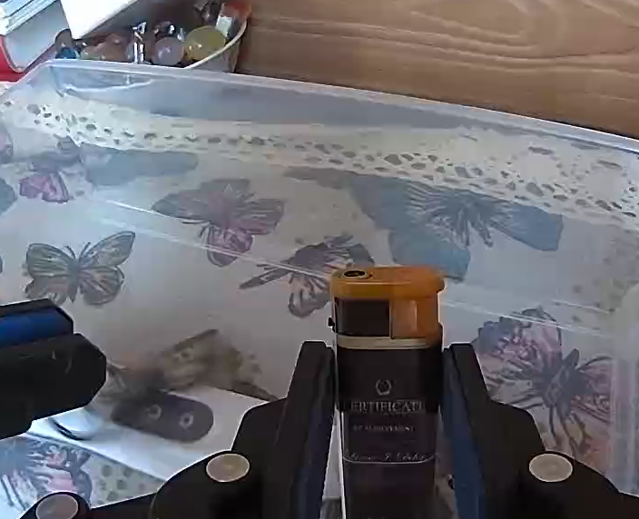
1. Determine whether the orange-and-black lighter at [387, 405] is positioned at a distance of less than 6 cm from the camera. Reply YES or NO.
NO
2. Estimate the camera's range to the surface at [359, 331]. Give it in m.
About 0.122 m.
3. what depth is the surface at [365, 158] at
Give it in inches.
Looks like 9.8 in.
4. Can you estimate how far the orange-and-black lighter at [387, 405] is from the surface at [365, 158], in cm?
About 15.2 cm.
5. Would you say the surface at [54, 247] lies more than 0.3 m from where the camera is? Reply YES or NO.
NO
